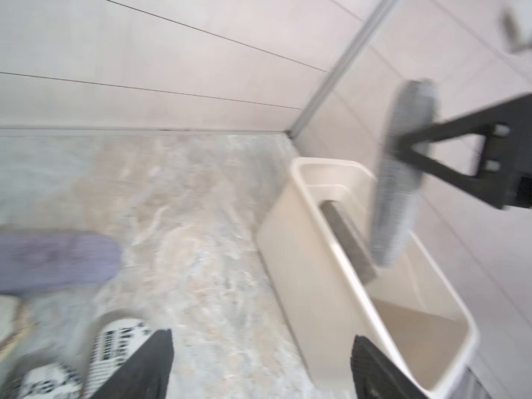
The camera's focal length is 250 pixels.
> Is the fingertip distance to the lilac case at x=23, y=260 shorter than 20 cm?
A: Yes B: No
B
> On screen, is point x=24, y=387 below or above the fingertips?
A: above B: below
B
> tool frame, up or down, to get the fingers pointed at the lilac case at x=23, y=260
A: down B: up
A
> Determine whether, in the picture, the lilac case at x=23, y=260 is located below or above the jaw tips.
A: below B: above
B
